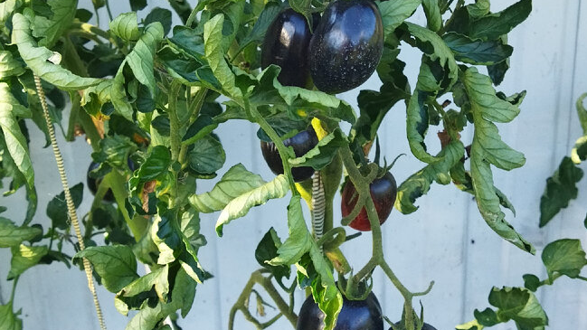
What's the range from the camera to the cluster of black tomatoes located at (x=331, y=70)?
About 86.4 cm.
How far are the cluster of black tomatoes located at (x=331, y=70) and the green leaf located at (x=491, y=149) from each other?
About 15.5 cm.
